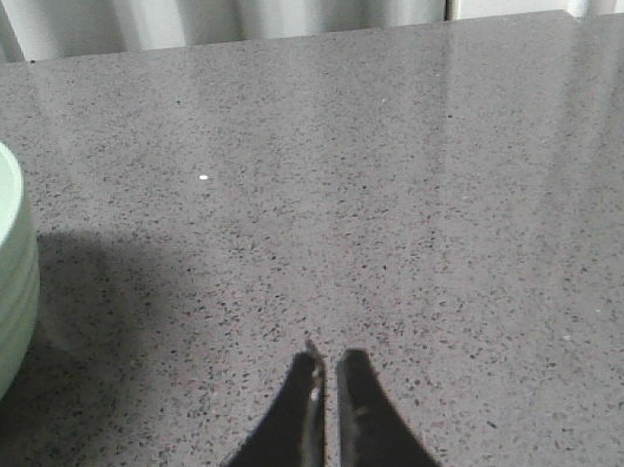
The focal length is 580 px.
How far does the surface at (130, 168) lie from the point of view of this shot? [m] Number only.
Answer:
0.417
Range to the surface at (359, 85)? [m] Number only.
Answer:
0.491
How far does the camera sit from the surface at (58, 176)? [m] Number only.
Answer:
0.416
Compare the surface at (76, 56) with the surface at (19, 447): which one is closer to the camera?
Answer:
surface at (19, 447)
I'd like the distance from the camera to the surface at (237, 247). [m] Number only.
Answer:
0.338
